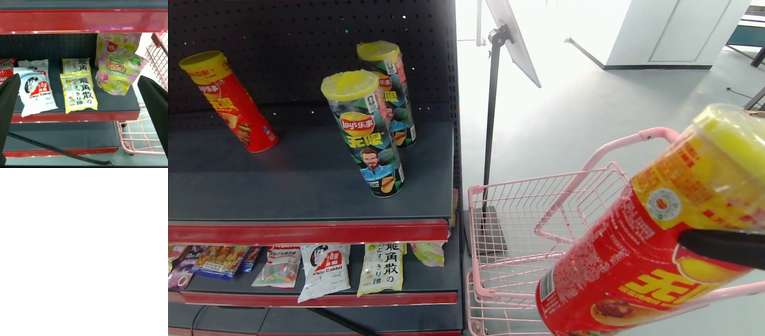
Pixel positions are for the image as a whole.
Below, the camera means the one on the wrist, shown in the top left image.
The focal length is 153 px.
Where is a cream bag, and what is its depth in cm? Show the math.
Position in the image: (78, 91)
Edge pixels: (63, 94), (93, 89)
Size in pixels = √((93 − 63)² + (94 − 89)²) = 30 px
True size ≈ 12.4 cm
Distance = focal length × true size ÷ size in pixels = 153 × 12.4 ÷ 30 = 63.2 cm
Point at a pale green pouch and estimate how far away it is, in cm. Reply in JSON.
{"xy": [118, 63], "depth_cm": 54.6}
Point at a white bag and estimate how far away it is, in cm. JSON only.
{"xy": [36, 91], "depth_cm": 58.3}
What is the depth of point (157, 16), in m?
0.264
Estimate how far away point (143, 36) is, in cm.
63.5
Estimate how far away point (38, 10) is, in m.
0.253
